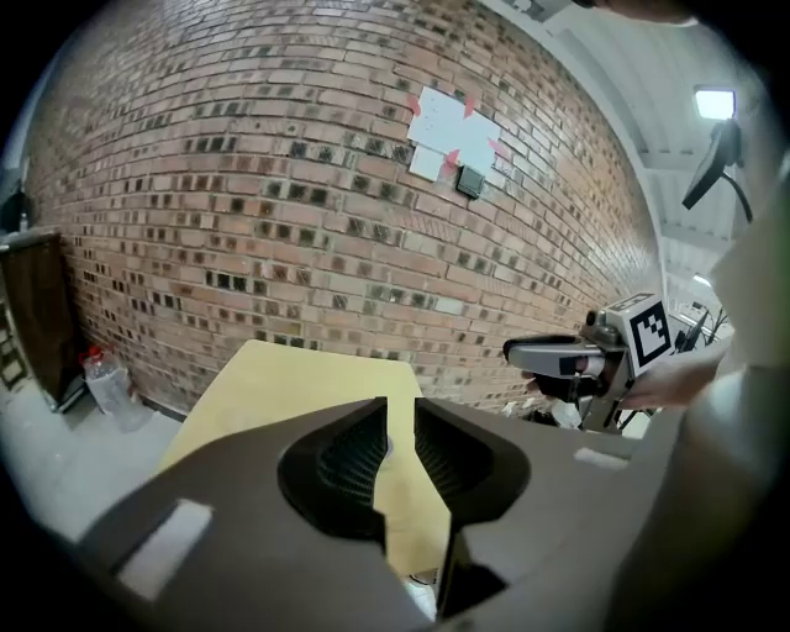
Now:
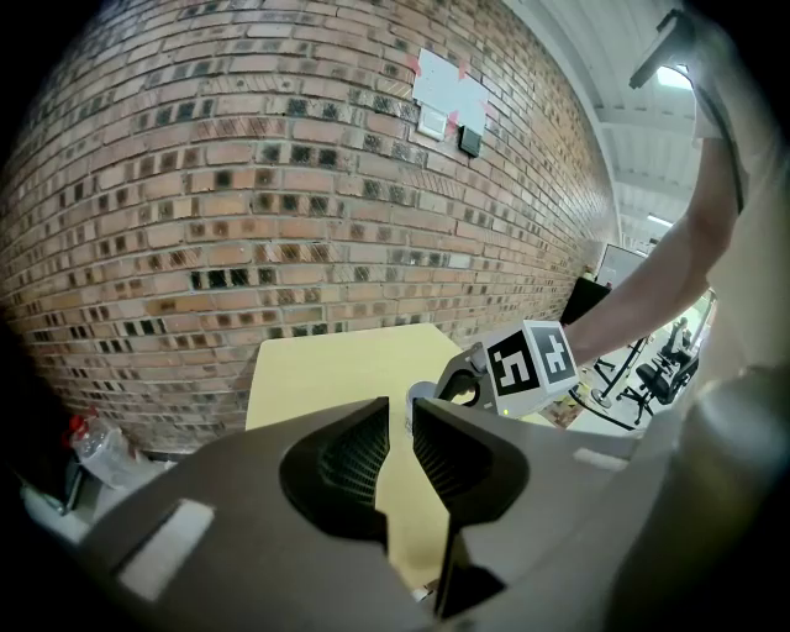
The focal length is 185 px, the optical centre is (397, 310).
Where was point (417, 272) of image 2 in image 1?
[398, 310]
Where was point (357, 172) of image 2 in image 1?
[343, 210]
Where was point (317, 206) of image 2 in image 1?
[306, 237]
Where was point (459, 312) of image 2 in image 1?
[447, 359]
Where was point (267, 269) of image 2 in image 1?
[260, 282]
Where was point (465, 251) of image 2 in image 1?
[458, 296]
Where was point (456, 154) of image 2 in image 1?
[452, 196]
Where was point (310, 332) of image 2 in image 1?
[288, 343]
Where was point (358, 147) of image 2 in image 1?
[347, 187]
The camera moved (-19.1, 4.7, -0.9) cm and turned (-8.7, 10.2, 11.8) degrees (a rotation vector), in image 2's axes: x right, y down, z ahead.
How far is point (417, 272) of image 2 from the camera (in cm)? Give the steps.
In image 1: (398, 310)
Lens distortion: small
Corrected for the turn = (398, 310) rotated by (8.7, -10.2, -11.8) degrees = (362, 285)
Shift in x = 362 - 417 = -55 px
Pixels from centre = 362 - 397 = -35 px
Depth = (focal length * move right - pixels from centre * move ahead) / shift = (185 * (-19.1) - (-35) * (-0.9)) / (-55) = (-3533.5 - 31.5) / (-55) = -3565 / (-55) = 64.8 cm
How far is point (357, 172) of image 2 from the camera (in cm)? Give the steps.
In image 1: (343, 210)
Lens distortion: too large to triangulate
Depth ≈ 40.6 cm
